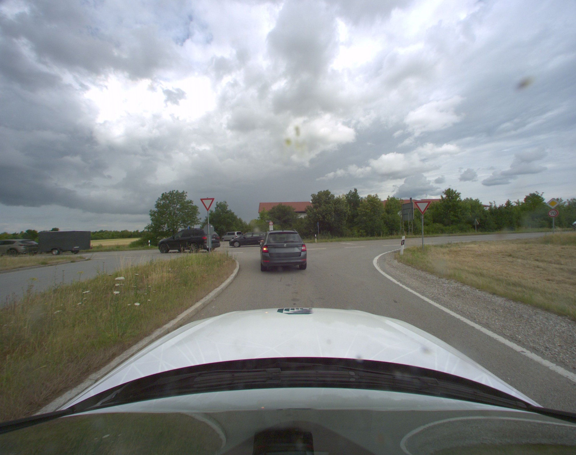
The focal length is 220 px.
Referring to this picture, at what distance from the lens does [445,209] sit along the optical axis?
39178 mm

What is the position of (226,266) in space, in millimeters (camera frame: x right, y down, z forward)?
(-2340, 1423, 7681)

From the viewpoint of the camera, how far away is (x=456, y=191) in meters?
39.8

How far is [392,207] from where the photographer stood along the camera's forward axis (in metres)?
40.6

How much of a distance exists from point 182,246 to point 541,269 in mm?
12578

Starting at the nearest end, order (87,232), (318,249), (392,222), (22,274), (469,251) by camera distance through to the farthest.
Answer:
1. (22,274)
2. (469,251)
3. (318,249)
4. (87,232)
5. (392,222)

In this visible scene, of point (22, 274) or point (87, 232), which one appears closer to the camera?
point (22, 274)

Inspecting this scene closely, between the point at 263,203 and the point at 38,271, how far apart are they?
181 feet

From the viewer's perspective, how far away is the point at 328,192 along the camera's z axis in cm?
3664

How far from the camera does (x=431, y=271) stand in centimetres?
685

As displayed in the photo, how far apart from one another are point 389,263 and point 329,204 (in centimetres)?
2960

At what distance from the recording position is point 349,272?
7.12 metres

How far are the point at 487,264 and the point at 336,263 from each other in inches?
212

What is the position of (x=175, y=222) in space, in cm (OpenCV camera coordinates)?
(-1691, -47, 3117)

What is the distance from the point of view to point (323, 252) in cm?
1320

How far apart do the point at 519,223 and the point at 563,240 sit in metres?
36.9

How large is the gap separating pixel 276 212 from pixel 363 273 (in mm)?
35762

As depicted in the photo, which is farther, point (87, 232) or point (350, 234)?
point (350, 234)

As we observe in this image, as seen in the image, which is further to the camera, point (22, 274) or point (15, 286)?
point (22, 274)

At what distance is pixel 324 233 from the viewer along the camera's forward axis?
34769 mm

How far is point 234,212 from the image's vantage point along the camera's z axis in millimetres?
49561

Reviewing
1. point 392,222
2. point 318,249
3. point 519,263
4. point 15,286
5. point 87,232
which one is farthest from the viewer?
point 392,222

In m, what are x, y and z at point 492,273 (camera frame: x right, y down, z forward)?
(5.94, 1.37, 6.38)
